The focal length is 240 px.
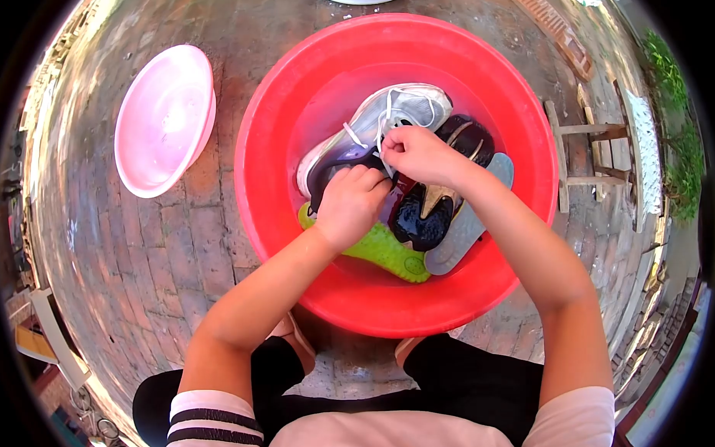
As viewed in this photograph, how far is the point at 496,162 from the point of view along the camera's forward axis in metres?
0.403

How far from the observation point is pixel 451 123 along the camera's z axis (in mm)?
389

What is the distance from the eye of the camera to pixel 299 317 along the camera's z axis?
546 millimetres

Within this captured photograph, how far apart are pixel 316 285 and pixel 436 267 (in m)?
0.224

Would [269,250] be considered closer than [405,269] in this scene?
Yes

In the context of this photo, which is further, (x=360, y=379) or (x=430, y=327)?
(x=360, y=379)

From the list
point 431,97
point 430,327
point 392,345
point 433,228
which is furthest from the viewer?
point 392,345

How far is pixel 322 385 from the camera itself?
1.965 ft

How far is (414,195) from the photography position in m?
0.378

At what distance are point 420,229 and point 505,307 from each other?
0.445 m

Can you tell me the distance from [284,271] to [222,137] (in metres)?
0.397

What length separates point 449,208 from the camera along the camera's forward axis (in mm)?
380

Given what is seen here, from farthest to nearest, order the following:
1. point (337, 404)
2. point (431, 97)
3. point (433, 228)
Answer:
point (337, 404), point (433, 228), point (431, 97)

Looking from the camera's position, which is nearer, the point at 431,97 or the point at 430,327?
the point at 431,97

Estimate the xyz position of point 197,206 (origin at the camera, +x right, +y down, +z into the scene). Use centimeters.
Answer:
(-40.7, -4.5, 49.7)

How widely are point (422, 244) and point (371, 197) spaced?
0.148 metres

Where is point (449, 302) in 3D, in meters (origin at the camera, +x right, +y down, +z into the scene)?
(0.158, 0.135, 0.368)

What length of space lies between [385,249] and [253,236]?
0.745 ft

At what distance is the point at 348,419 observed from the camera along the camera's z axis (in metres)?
0.199

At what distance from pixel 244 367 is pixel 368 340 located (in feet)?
1.319

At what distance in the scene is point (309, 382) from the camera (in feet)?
1.961

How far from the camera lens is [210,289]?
1.772 ft

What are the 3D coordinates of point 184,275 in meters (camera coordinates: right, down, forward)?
(-0.495, 0.145, 0.528)
